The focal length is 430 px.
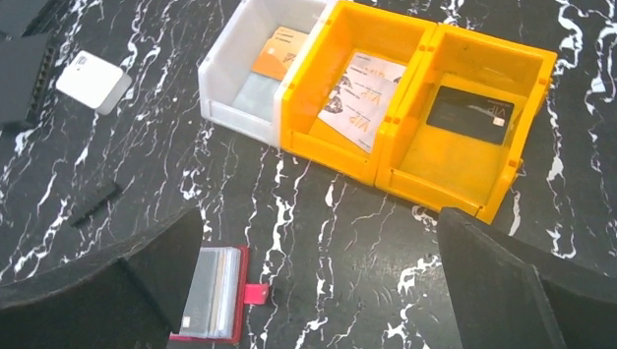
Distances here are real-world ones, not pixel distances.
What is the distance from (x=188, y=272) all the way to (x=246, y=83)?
1.520 ft

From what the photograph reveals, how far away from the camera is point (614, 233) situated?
399 millimetres

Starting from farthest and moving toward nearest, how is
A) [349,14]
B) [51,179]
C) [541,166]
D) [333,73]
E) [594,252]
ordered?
[51,179]
[333,73]
[349,14]
[541,166]
[594,252]

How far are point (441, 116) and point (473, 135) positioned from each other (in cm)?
4.2

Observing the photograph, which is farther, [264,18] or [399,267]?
[264,18]

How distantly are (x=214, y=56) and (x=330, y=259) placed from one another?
27.2 centimetres

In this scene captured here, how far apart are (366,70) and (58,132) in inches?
18.27

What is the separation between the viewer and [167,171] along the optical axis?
1.858 ft

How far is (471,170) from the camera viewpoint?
453mm

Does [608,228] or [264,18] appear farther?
[264,18]

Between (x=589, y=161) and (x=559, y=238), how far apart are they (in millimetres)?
89

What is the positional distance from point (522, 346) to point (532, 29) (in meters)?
0.51

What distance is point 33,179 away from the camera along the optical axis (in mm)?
625

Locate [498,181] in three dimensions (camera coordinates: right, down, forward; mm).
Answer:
(170, 6, 375)

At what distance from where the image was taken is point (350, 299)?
448 millimetres

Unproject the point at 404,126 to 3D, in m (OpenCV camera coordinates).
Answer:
(0.098, -0.049, 0.429)

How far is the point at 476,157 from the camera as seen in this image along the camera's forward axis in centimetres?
45.7

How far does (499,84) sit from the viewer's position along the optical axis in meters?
0.47

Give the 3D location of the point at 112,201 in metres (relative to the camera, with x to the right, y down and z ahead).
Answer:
(-0.259, 0.035, 0.574)

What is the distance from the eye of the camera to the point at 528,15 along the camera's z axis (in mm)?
500

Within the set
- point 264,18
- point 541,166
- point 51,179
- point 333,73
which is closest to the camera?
point 541,166

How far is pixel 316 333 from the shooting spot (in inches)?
17.57

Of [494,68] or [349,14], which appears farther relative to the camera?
[349,14]
